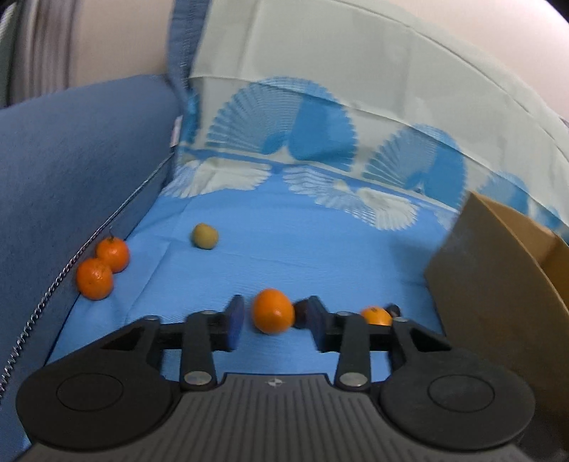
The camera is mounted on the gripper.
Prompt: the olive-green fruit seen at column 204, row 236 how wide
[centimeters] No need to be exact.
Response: approximately 3 centimeters

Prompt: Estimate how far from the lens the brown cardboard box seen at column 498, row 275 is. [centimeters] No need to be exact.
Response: approximately 19 centimeters

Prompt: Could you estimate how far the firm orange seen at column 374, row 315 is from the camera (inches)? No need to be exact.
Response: approximately 9 inches

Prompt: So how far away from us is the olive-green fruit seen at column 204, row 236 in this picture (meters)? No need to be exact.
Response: approximately 0.28 meters

